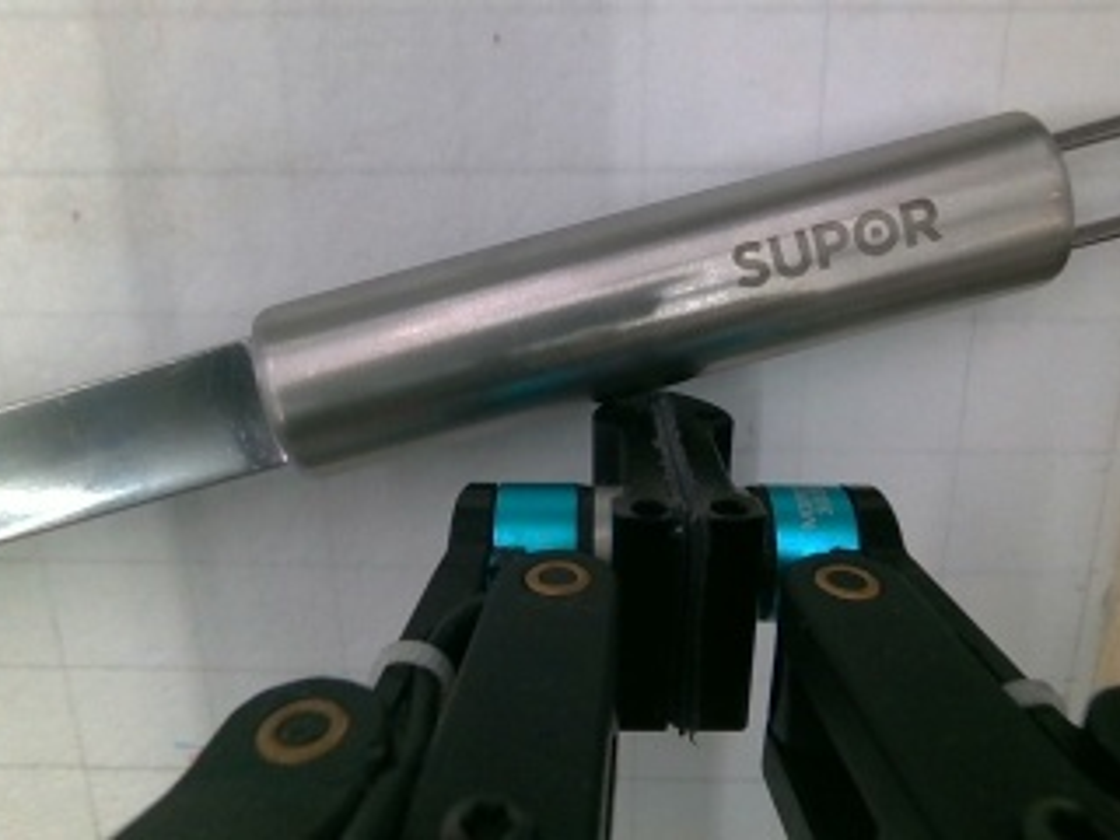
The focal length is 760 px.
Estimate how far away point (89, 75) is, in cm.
10.2
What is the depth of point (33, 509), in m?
0.11
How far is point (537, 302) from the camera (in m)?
0.09
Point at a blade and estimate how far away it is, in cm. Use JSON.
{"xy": [103, 446], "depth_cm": 10.3}
